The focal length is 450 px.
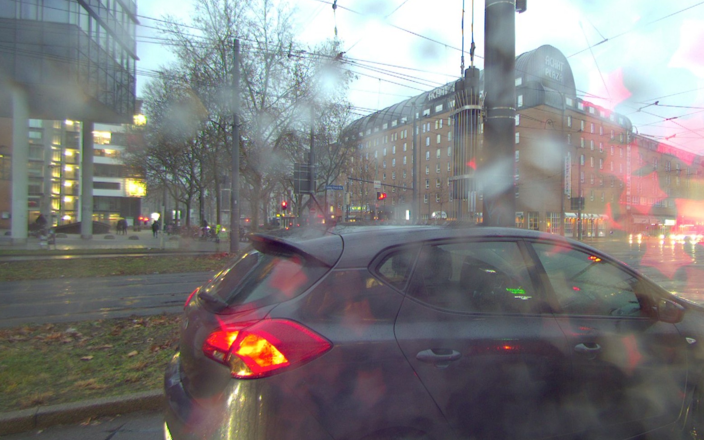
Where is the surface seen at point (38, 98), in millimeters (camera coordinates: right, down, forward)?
(-22801, -8607, 34575)

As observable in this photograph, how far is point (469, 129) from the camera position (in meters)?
6.01

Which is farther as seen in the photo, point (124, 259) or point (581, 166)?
point (581, 166)

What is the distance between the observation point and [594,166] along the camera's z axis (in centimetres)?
7437

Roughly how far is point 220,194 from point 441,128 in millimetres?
16291

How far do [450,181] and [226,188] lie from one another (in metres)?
16.1

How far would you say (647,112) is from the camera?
1034 cm

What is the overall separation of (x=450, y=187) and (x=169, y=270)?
430 inches

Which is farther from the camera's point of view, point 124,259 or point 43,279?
point 124,259

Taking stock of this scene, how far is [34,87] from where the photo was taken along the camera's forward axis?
32.0 m

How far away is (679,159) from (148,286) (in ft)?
42.3

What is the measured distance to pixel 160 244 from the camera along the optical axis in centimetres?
2755

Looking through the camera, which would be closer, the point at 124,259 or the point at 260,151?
the point at 124,259

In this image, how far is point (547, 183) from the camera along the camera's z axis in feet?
214

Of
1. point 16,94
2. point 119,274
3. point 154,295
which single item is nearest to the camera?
point 154,295

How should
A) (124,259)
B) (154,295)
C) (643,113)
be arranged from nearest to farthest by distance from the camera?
(154,295) < (643,113) < (124,259)

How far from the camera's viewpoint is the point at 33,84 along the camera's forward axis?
31.1 meters

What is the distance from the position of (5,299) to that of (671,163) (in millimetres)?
14670

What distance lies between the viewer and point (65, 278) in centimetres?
1207

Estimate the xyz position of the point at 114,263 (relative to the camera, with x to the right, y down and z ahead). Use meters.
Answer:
(-8.14, 1.43, 16.13)

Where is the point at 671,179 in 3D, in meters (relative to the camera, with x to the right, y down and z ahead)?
(7.72, -0.94, 10.19)

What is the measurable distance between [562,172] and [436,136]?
69157mm

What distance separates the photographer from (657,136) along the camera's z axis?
10.2 m
